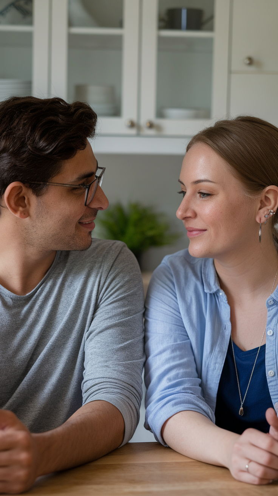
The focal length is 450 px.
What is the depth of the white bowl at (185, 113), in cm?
232.4
